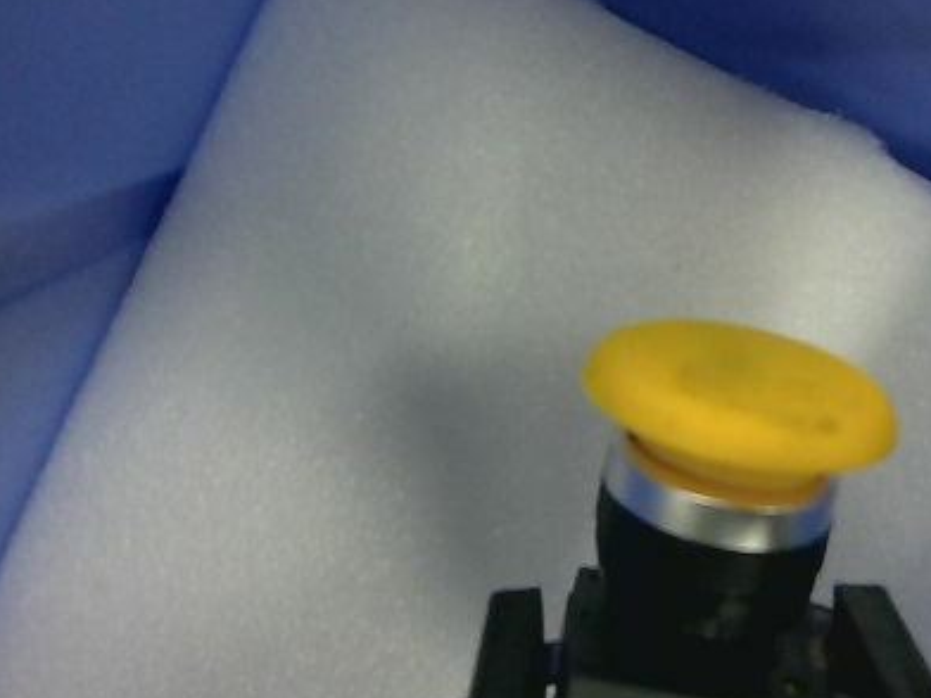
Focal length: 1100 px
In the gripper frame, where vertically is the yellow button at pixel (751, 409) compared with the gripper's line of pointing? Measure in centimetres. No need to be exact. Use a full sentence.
To line the gripper up with the yellow button at pixel (751, 409) in its own frame, it must move 4 centimetres up.
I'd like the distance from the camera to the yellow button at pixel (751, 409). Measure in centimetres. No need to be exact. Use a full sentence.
From the look of it, the yellow button at pixel (751, 409) is 14 centimetres from the camera.
